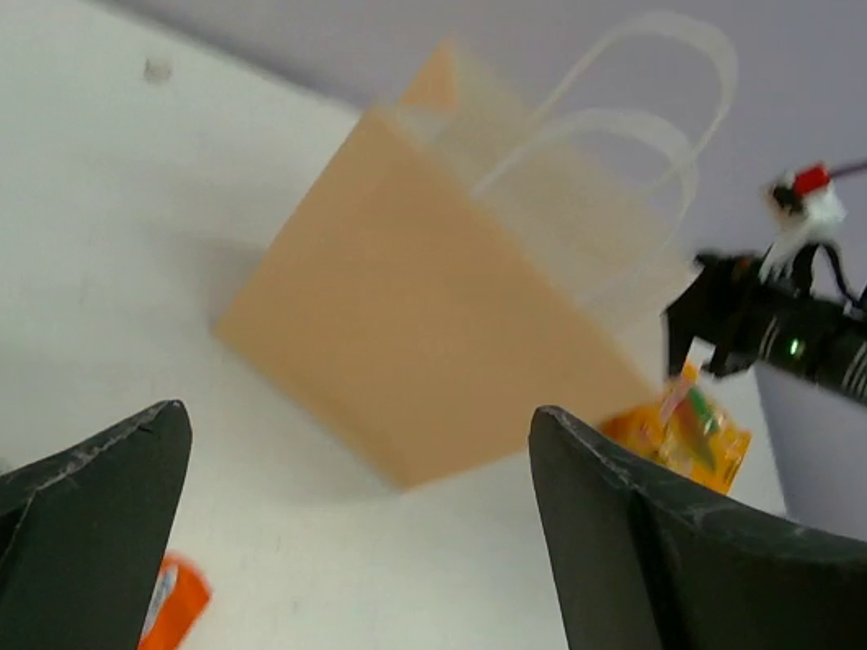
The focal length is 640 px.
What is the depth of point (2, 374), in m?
0.436
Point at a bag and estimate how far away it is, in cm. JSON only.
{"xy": [462, 278], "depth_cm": 34.0}
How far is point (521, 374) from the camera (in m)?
0.362
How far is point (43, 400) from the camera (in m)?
0.443
